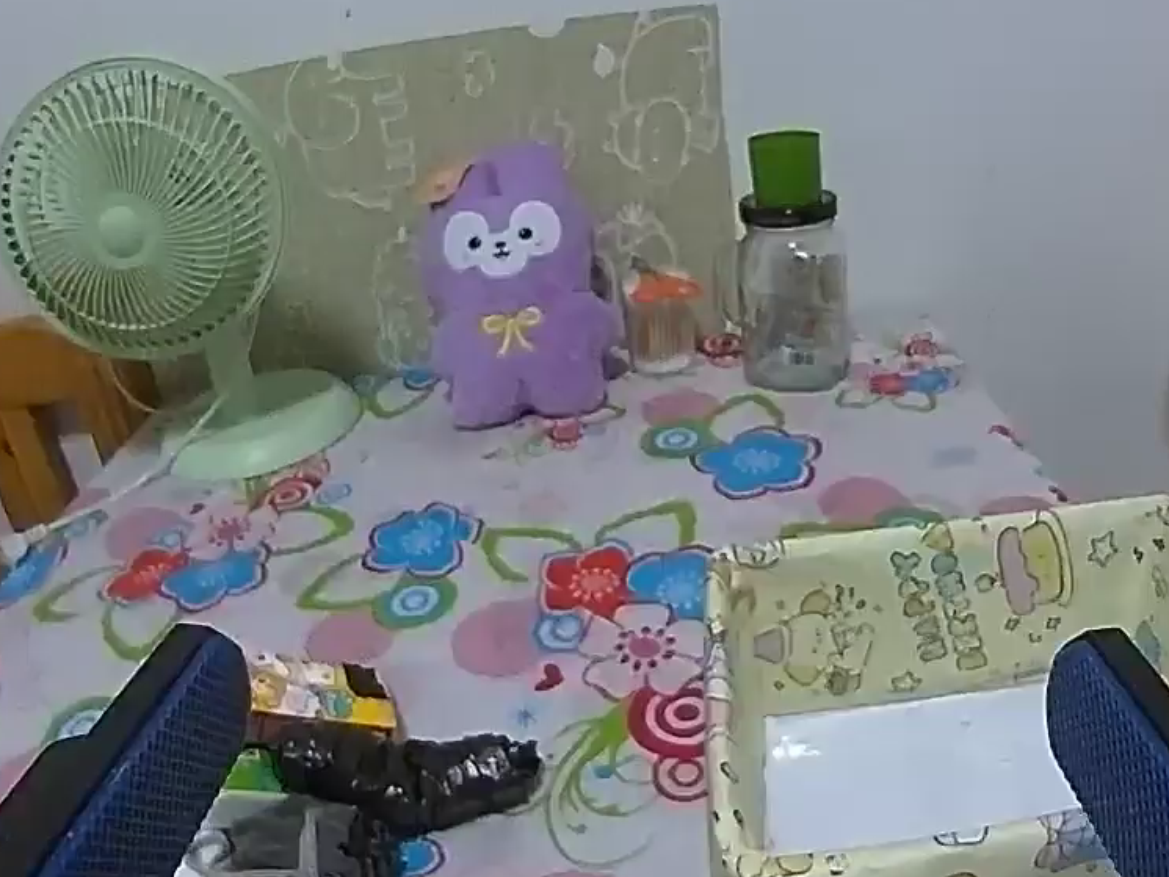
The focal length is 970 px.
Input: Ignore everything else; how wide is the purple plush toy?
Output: 0.128 metres.
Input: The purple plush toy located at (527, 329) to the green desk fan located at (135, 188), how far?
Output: 0.301 metres.
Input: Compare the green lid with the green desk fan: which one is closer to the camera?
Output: The green desk fan.
